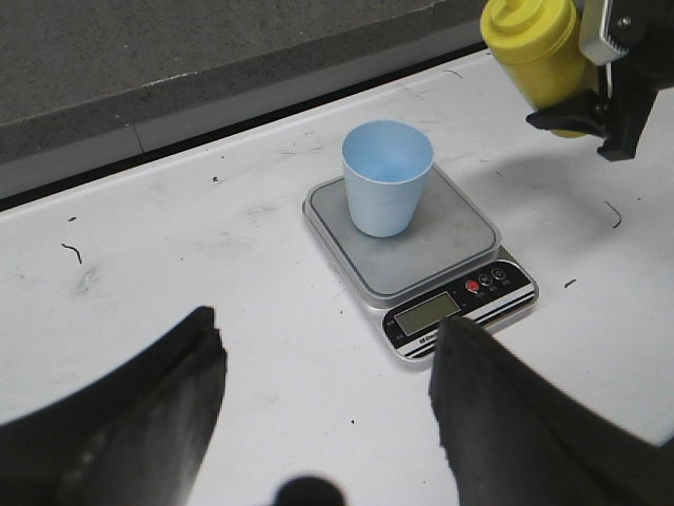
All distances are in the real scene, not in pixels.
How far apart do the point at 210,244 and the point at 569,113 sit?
0.339m

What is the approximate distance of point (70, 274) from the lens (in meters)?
0.482

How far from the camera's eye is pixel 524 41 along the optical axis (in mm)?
364

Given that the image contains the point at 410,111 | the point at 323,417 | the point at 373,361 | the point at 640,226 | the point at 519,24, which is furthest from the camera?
the point at 410,111

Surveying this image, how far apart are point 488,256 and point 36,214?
0.448 meters

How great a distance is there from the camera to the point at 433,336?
16.47 inches

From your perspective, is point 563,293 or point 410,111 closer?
point 563,293

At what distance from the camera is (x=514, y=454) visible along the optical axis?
0.084 metres

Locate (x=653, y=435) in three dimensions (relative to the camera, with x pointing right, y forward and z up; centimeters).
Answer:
(23.7, 39.0, -15.5)

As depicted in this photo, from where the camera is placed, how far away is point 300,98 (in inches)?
24.91

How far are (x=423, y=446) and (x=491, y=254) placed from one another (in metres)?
0.175

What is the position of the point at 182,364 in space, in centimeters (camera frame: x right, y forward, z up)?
(-2.7, 9.2, -2.4)

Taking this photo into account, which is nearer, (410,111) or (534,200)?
(534,200)

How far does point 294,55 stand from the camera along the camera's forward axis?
1.868 ft

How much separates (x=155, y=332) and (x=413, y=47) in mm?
462

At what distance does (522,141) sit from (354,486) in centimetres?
42.2

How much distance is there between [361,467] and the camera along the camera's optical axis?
1.232 ft

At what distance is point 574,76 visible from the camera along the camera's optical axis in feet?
1.302

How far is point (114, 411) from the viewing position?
0.242 ft

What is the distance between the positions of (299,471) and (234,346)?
115 mm

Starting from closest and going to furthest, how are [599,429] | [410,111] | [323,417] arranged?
[599,429] < [323,417] < [410,111]

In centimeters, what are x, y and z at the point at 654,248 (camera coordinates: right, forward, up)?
(30.7, 50.6, -1.8)

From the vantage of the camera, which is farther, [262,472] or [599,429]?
[262,472]
